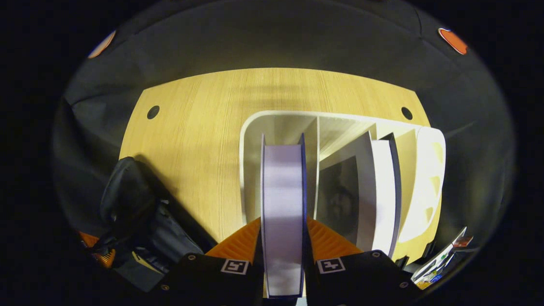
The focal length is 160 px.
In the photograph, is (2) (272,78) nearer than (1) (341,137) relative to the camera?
No

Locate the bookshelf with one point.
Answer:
[426, 183]

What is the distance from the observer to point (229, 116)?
0.383 metres

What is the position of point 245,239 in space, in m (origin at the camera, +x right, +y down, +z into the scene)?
(-0.021, 0.075, 0.101)

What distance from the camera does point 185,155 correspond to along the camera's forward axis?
356 mm

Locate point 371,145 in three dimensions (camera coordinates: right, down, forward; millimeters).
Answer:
(85, -8, 113)

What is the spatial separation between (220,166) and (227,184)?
1.93 inches

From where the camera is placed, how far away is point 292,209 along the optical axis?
0.123 meters

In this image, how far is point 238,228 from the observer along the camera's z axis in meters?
0.304

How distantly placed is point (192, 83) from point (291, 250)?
0.558 meters

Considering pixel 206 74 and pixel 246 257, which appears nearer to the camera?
pixel 246 257

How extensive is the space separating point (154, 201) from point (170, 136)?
20.6 cm

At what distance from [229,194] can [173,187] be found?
161 mm

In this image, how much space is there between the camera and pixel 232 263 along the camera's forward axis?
64 millimetres

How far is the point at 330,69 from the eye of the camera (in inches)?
15.01

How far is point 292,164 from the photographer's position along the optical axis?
0.449 ft

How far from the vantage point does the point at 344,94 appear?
398 millimetres

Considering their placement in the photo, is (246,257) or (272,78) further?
(272,78)
